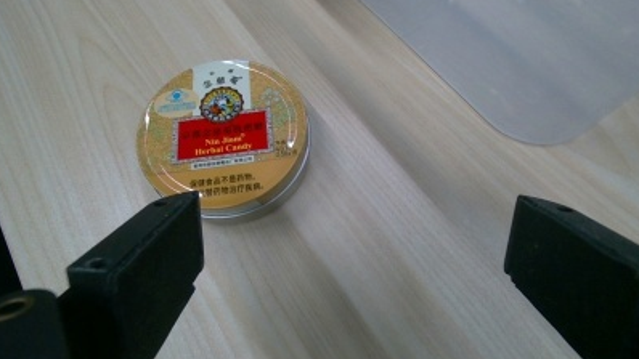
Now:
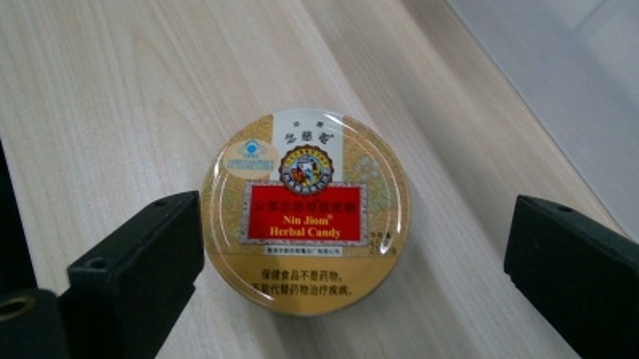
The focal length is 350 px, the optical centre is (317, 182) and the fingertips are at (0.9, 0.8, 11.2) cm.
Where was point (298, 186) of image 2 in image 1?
[216, 117]
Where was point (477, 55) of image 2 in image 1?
[366, 15]
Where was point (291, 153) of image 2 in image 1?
[208, 94]
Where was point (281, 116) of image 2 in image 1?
[199, 69]
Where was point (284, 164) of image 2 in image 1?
[204, 103]
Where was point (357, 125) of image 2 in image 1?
[260, 67]
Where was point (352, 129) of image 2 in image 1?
[256, 70]
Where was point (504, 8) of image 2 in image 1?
out of view
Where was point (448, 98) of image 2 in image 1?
[345, 49]
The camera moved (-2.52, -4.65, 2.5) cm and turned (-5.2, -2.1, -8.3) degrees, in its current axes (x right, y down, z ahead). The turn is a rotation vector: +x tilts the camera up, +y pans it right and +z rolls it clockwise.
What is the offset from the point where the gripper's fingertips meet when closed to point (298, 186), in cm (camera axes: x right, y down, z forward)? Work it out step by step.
Match in image 1: (216, 117)
Lens distortion: small
Corrected for the turn = (216, 117) rotated by (5.2, 2.1, 8.3) degrees = (240, 71)
Disparity in y = 71 − 186 = -115 px
Pixels from centre = 71 − 182 = -111 px
Depth = (focal length × move down − pixels from centre × move ahead) / disparity = (350 × (-4.65) − (-111) × 2.5) / (-115) = (-1627.5 − (-277.5)) / (-115) = -1350 / (-115) = 11.7 cm
Right of the camera = (x − centre x) × depth / focal length = (298 − 317) × 11.7 / 350 = -0.6 cm
Down from the camera = (y − centre y) × depth / focal length = (186 − 182) × 11.7 / 350 = 0.1 cm
Offset = (right, down, depth) − fingertips = (-0.6, 0.1, 11.7) − (0.9, 0.8, 11.2) = (-1.5, -0.7, 0.5) cm
Between the fingers? maybe
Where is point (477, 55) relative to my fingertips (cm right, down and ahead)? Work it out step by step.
Match in image 1: (366, 15)
Lens distortion: small
Corrected for the turn = (366, 15) rotated by (5.2, 2.1, 8.3) degrees = (409, -17)
Disparity in y = -17 − 55 = -72 px
Pixels from centre = -17 − 182 = -199 px
Depth = (focal length × move down − pixels from centre × move ahead) / disparity = (350 × (-4.65) − (-199) × 2.5) / (-72) = (-1627.5 − (-497.5)) / (-72) = -1130 / (-72) = 15.7 cm
Right of the camera = (x − centre x) × depth / focal length = (477 − 317) × 15.7 / 350 = 7.2 cm
Down from the camera = (y − centre y) × depth / focal length = (55 − 182) × 15.7 / 350 = -5.7 cm
Offset = (right, down, depth) − fingertips = (7.2, -5.7, 15.7) − (0.9, 0.8, 11.2) = (6.3, -6.5, 4.5) cm
Between the fingers? no
